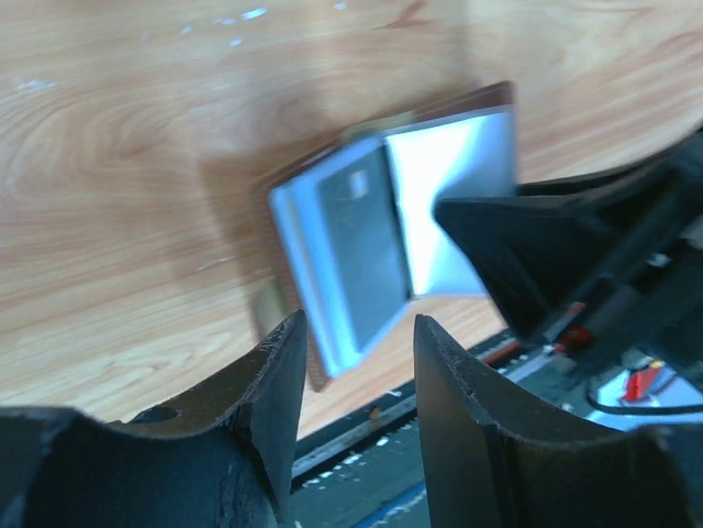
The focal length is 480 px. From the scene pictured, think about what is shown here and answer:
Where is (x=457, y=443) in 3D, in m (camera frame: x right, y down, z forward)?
(0.018, 0.031, 0.080)

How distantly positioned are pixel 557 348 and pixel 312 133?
138 mm

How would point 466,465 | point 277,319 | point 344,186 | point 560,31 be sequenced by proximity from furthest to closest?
point 560,31 → point 277,319 → point 344,186 → point 466,465

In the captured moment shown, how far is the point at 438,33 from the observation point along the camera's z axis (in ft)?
0.747

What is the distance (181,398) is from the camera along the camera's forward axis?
0.277 feet

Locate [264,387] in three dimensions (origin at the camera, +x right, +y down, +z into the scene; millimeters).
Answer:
(-16, 23, 88)

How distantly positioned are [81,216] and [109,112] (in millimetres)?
39

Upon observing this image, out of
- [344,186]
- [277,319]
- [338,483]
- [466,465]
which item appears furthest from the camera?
[338,483]

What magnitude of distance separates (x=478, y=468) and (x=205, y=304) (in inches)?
6.63

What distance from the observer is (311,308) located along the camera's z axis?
20.1 centimetres

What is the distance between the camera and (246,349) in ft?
0.755

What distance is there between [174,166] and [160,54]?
1.59 inches

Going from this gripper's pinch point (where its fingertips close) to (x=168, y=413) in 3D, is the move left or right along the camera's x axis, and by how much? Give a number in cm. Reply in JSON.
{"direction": "left", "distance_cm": 3.2}

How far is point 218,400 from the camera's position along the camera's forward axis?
0.268ft

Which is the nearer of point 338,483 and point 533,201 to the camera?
point 533,201

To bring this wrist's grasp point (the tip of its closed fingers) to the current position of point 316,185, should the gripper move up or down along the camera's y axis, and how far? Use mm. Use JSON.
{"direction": "up", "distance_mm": 50}

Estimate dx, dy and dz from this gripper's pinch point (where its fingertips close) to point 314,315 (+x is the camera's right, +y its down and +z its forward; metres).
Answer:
(-0.018, 0.003, 0.053)

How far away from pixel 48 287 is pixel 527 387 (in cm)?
32.9

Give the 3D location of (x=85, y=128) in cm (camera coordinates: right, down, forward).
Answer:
(-9.4, -4.8, 16.9)

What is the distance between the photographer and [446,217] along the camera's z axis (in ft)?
0.738

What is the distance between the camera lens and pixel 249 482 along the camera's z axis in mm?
73

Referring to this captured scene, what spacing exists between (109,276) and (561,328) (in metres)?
0.179

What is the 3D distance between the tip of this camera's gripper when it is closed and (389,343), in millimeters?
133

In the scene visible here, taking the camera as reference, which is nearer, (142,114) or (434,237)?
(142,114)

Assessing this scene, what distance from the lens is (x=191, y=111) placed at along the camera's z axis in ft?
0.604

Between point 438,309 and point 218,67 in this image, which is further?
point 438,309

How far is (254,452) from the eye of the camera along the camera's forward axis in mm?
75
